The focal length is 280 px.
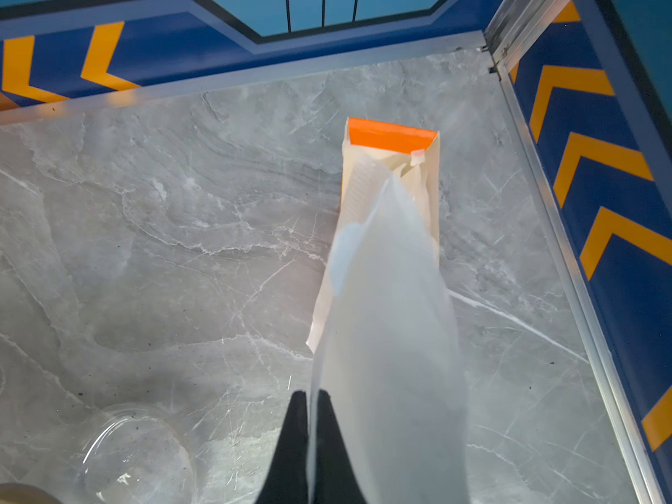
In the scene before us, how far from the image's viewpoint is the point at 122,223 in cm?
26.7

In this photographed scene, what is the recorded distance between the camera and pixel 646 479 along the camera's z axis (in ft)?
0.972

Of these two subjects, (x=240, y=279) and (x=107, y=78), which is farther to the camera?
(x=107, y=78)

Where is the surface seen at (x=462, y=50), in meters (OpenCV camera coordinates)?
(0.153, -0.232, 0.354)

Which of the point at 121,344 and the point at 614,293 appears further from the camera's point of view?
the point at 614,293

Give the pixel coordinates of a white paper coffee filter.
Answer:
(393, 349)

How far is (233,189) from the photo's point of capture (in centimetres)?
28.3

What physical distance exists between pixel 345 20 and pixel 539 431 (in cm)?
42.8

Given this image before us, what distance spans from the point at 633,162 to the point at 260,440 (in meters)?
0.416

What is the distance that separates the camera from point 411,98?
31.9 centimetres

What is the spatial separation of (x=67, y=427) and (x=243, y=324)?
0.169 m

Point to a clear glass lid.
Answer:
(135,450)

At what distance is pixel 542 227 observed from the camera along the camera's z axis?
305 millimetres

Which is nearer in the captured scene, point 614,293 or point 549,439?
point 549,439

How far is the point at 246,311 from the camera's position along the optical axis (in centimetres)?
26.3

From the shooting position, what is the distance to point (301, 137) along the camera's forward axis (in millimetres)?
299

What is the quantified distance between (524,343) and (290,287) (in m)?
0.227

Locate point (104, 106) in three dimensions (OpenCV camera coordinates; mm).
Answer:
(-262, -154, 296)

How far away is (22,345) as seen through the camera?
9.43 inches
